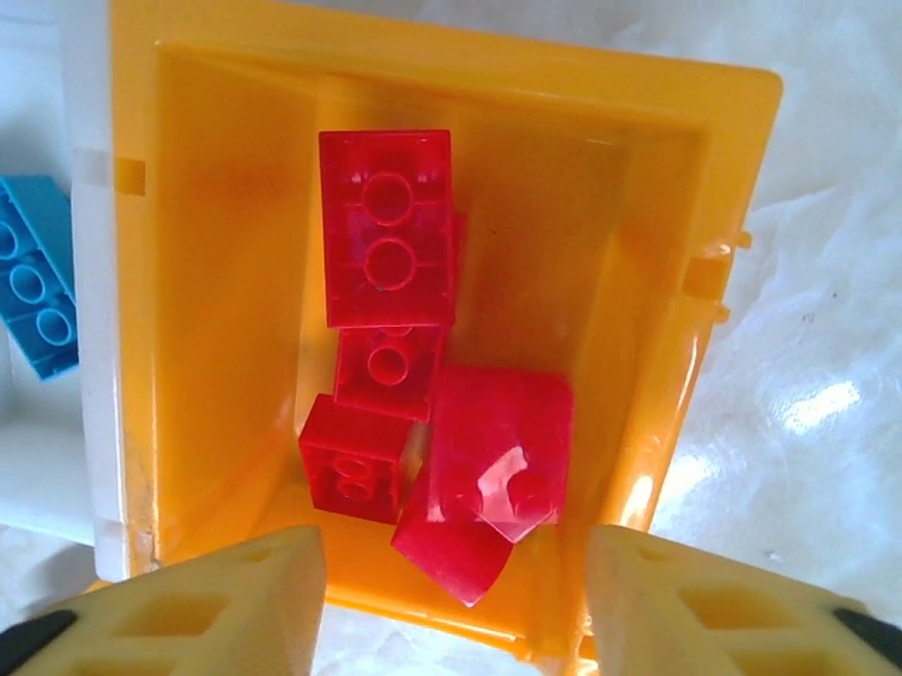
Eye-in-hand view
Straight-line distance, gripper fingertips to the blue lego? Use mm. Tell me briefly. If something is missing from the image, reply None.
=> 176 mm from the fingertips.
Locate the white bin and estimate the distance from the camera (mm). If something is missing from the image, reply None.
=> (92,352), 125 mm
